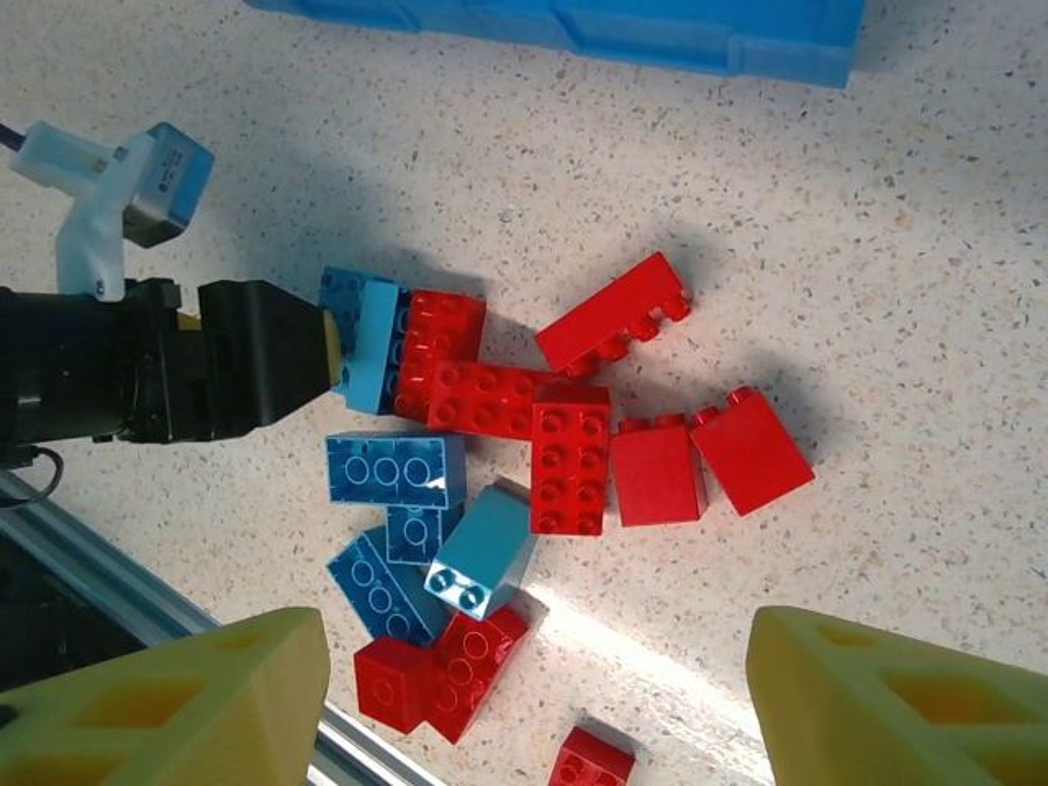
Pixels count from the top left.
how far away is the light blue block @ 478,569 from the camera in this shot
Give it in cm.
Roughly 28.3cm.
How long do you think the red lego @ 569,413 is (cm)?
About 6.6cm, I think.
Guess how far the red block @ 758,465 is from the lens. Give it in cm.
That's 24.3cm.
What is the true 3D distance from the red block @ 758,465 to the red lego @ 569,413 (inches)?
They're about 3.0in apart.
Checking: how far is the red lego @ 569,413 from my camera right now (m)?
Approximately 0.259m.
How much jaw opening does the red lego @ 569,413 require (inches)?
The red lego @ 569,413: about 1.2in.
